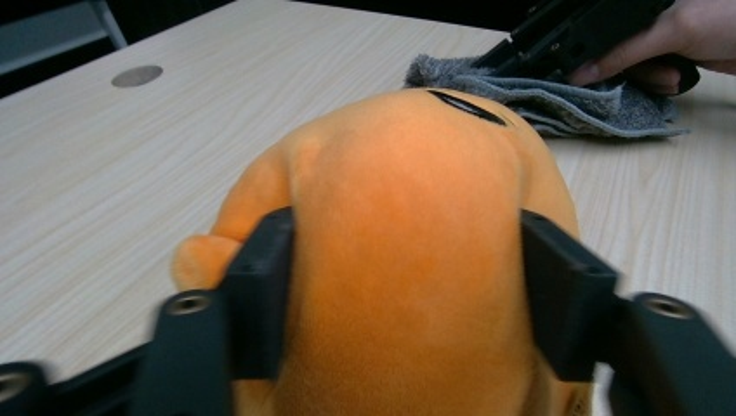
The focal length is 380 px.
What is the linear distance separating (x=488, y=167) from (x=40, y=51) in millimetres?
2035

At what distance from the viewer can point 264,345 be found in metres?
0.069

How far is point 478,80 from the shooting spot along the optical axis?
10.11 inches

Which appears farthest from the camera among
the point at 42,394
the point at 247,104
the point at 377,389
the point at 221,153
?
the point at 247,104

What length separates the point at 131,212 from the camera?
23.7 centimetres

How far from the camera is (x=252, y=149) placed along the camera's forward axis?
10.85 inches

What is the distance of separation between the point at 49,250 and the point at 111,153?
9.5 cm

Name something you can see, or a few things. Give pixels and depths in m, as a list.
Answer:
- orange plush toy (408, 252): 0.083 m

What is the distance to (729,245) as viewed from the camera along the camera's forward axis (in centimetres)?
19.3

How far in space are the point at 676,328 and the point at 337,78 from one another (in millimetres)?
328

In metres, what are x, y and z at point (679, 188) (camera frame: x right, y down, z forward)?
(0.188, -0.012, 0.223)

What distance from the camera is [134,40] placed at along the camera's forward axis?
1645mm

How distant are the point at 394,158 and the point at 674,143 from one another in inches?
10.43

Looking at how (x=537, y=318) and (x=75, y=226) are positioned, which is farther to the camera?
(x=75, y=226)

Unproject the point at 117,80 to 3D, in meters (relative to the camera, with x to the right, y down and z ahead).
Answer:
(-0.251, -0.128, 0.375)

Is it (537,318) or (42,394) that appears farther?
(537,318)

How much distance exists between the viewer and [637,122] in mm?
252

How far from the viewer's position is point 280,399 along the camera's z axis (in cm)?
8.4
